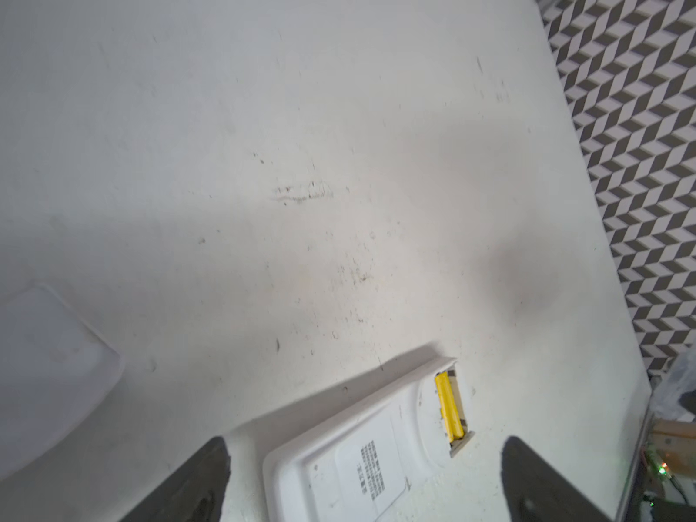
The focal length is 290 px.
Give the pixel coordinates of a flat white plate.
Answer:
[9, 375]

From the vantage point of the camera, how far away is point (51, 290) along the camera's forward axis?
108 mm

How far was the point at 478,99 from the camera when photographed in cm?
33.5

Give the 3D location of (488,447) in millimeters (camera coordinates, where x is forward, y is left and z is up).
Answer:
(218, -111, -138)

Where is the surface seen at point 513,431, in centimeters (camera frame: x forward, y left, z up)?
(24.1, -14.5, -13.9)

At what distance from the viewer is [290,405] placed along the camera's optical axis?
14.5 centimetres

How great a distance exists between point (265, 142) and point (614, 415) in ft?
1.745

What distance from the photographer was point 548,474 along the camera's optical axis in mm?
75

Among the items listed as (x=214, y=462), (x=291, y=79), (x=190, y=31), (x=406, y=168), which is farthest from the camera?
(x=406, y=168)

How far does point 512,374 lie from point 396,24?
311 millimetres

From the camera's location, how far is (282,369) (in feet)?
0.481

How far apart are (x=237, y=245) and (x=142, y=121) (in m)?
0.063

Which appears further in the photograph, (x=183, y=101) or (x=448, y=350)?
(x=448, y=350)

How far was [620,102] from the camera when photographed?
1.762 ft

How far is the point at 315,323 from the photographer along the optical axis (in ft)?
0.532

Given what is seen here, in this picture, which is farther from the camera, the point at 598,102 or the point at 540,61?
the point at 598,102

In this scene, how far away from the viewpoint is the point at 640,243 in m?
0.544

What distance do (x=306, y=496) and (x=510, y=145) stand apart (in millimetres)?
391
